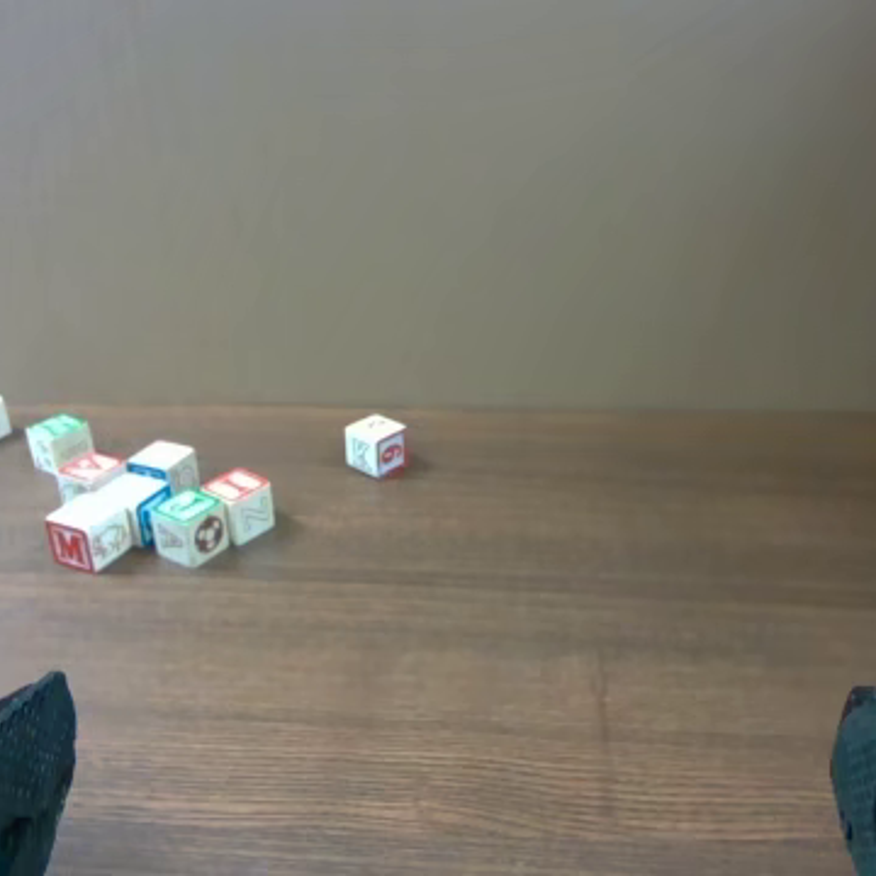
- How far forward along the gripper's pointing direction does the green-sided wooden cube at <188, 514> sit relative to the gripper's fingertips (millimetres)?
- 300 mm
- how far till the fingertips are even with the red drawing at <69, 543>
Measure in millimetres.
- 291 mm
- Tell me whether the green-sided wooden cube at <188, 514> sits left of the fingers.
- yes
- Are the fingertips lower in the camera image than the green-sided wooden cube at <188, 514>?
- yes
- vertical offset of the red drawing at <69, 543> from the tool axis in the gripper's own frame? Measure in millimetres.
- 160 mm down
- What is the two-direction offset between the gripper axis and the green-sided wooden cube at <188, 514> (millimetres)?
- 147 mm left and 146 mm down
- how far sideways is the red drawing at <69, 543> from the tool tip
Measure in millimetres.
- 212 mm left
